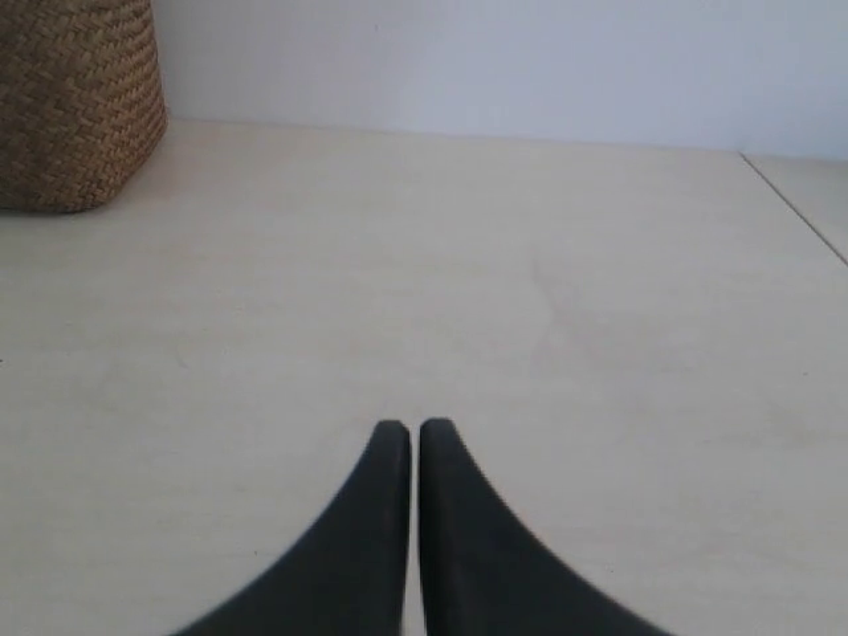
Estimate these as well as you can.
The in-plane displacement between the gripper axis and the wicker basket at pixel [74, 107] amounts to 23.2 centimetres to the left and 3.2 centimetres up.
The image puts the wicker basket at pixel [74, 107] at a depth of 45.0 centimetres.
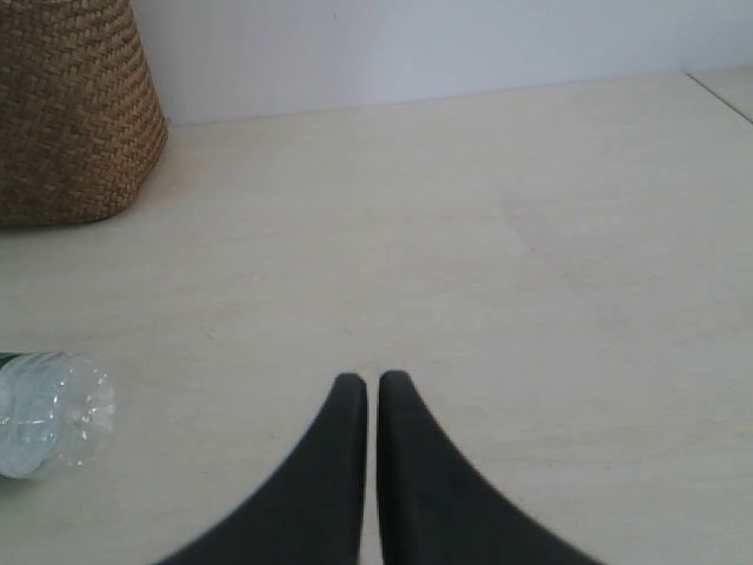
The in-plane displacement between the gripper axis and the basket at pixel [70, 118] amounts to 23.1 centimetres to the left and 1.6 centimetres up.
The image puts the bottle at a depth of 28.9 centimetres.
